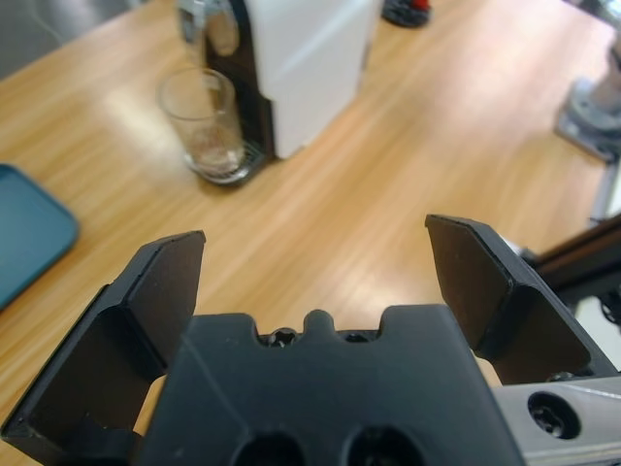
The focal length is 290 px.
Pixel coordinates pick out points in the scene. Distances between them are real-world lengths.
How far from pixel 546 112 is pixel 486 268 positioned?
1.875 feet

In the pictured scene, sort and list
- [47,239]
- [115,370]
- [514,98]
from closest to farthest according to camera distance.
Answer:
[115,370] → [47,239] → [514,98]

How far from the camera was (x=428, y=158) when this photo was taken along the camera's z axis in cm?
41.4

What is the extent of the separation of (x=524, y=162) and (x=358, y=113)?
0.850 ft

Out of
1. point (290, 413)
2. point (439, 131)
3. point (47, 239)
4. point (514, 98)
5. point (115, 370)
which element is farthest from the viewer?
point (514, 98)

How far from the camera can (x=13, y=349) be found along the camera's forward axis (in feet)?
0.887

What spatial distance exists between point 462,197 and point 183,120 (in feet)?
1.143

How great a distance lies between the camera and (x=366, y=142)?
1.360 feet

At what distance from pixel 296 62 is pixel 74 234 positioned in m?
0.298

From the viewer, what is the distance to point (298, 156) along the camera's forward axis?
39.3 cm

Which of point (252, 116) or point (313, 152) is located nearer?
point (252, 116)

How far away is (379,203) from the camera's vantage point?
0.376 metres

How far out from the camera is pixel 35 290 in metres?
0.294

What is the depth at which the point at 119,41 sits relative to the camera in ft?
1.468

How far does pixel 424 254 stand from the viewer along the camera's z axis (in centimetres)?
35.3

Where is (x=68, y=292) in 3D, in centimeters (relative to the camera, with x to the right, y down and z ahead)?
(-25.8, 4.3, 29.6)

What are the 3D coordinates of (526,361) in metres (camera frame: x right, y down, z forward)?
(0.056, 0.029, 0.076)

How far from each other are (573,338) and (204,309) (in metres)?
0.301

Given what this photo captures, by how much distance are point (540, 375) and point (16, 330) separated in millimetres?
412

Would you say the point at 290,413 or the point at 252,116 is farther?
the point at 252,116

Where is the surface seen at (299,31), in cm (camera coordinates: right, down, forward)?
(-1.6, -20.0, 26.1)

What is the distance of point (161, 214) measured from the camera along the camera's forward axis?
341 millimetres
